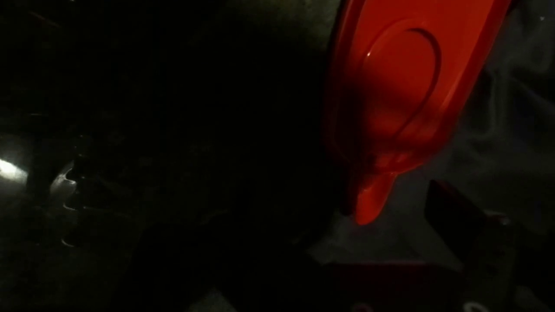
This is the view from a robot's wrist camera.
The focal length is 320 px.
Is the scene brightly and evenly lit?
No, most of it is very dark.
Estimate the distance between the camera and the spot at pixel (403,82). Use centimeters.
22.7 centimeters
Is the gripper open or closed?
It's too dark to tell whether the gripper is open or closed.
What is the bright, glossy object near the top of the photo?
It is a smooth red plastic-looking piece with a raised oval outline and a narrow tab at one end, but exactly what it is isn't clear.
